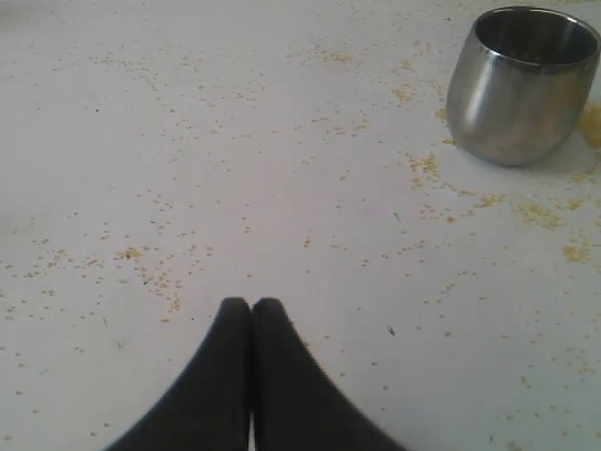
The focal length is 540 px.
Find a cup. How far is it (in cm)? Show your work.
Pixel: (510, 44)
Opposite edges: (494, 162), (545, 9)
Size in pixels = √((545 − 494)² + (162 − 9)²) = 161 px
Physical size ≈ 9.3 cm
Depth = focal length × physical size ÷ size in pixels = 540 × 9.3 ÷ 161 = 31.2 cm
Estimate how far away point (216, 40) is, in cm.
48.2
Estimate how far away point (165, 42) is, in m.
0.487
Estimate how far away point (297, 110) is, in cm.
39.9
